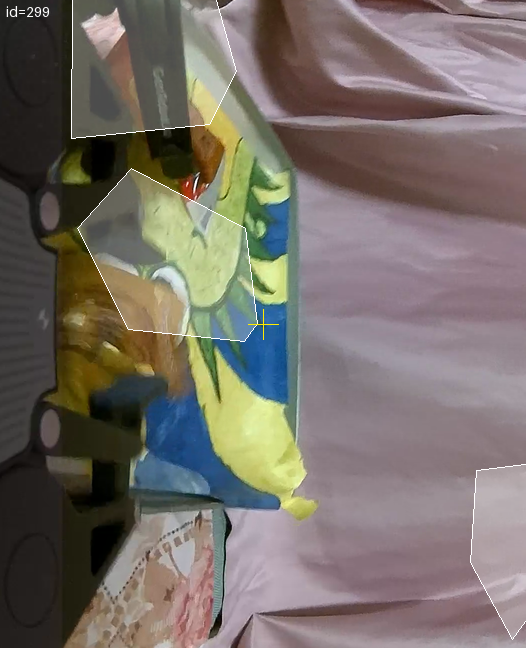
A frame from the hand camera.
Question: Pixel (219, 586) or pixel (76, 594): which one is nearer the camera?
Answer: pixel (76, 594)

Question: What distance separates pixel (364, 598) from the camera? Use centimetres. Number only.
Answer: 35.1

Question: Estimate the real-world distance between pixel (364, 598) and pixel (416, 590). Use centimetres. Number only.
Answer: 6.6

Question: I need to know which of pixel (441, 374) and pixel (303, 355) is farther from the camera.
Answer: pixel (303, 355)

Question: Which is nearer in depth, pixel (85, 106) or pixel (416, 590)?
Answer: pixel (85, 106)

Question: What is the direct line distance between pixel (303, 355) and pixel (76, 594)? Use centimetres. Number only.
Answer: 36.6

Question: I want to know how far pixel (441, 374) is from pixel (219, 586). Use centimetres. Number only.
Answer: 27.2

